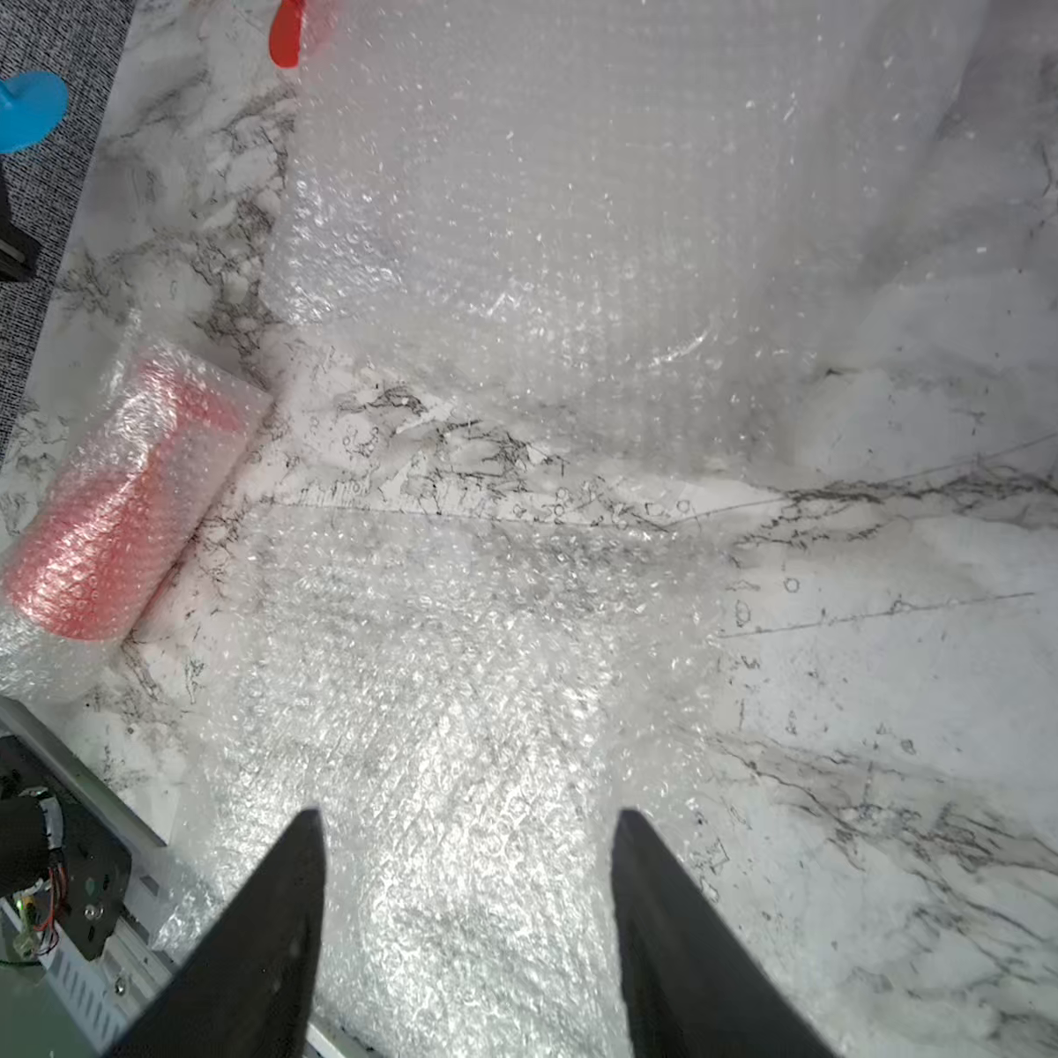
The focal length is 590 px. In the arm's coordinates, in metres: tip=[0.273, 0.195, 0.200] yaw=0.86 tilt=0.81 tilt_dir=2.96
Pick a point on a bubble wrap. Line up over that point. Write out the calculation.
Bubble wrap: pixel (60, 597)
Going straight down, the gripper lands at: (680, 728)
Gap right in the picture ≈ -0.378 m
Gap up in the picture ≈ 0.060 m
Picture right, in the arm's axes = (cos(yaw), sin(yaw)) = (cos(0.86), sin(0.86)) = (0.652, 0.758)
Picture up, in the arm's axes = (-sin(yaw), cos(yaw)) = (-0.758, 0.652)
Move = gap right × picture right + gap up × picture up = -0.378 × (0.652, 0.758) + 0.060 × (-0.758, 0.652) = (-0.292, -0.247) m
Target = tip + move = (0.273, 0.195) + (-0.292, -0.247) = (-0.019, -0.052) m
Distance to move = √((-0.292)² + (-0.247)²) = 0.382 m
Lined up before moving (within 0.02 m)? 0.382 ≥ 0.02, so no
